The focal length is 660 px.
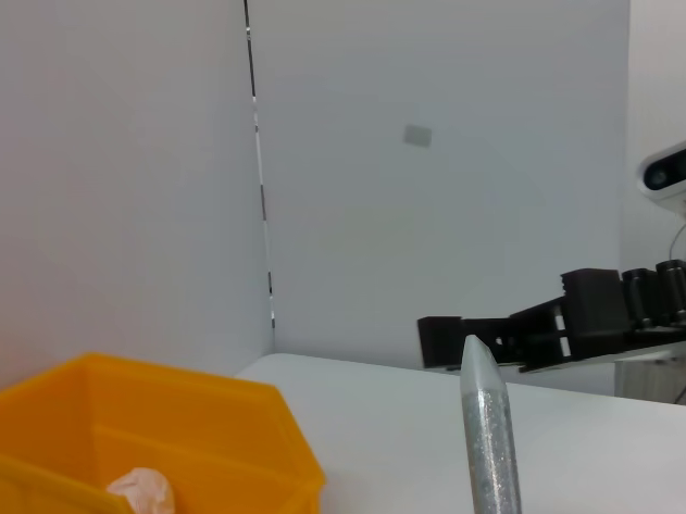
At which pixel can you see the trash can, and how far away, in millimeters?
(161, 423), 489 millimeters

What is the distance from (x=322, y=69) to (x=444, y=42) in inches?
5.36

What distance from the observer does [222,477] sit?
46.9 cm

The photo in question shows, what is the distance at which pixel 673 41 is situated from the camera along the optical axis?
6.407ft

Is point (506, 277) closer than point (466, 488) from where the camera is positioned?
No

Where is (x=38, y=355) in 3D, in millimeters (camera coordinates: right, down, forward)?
(-236, 77, 516)

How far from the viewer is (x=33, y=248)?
50.9 centimetres

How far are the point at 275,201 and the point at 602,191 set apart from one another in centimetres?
35.9

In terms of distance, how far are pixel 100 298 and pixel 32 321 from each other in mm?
70

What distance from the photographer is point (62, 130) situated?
529 millimetres

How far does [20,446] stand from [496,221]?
47.5 cm

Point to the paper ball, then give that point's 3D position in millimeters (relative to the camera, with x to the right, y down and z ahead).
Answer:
(138,493), at (-141, 163, 458)

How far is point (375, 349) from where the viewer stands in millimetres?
778

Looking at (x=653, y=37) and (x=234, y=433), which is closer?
(x=234, y=433)

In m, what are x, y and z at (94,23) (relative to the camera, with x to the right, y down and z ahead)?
(-0.207, -0.194, 0.555)

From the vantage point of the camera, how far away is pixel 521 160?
2.180ft

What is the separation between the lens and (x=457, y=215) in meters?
0.70

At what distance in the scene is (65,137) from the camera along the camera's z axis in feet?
1.75

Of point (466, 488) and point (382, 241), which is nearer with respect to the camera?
point (466, 488)

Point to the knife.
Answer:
[486,443]
